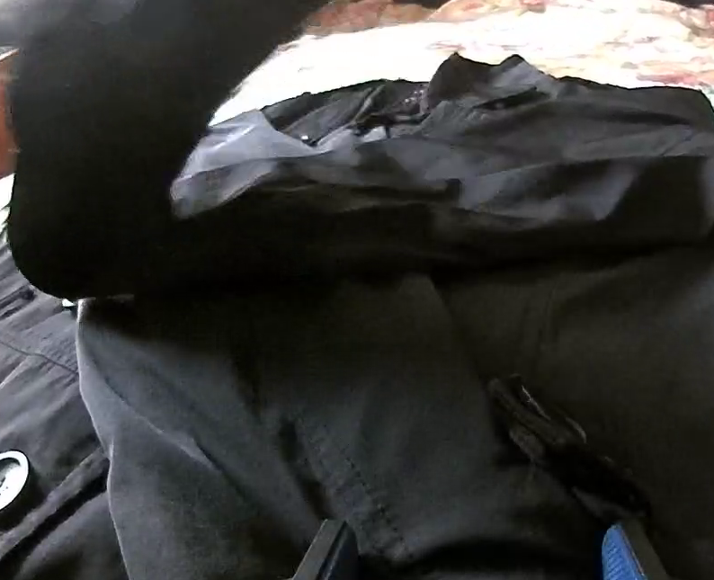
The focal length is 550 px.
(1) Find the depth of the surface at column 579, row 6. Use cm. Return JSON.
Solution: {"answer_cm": 124.8}
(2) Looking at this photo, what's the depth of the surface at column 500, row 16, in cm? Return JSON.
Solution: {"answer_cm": 130.1}
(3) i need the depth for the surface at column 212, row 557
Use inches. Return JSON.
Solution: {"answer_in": 4.2}
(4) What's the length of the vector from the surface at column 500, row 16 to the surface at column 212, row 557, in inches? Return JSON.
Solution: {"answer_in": 58.1}
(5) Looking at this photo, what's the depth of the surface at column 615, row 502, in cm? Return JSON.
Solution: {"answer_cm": 10.4}
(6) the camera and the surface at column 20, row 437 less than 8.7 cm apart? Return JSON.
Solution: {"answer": false}
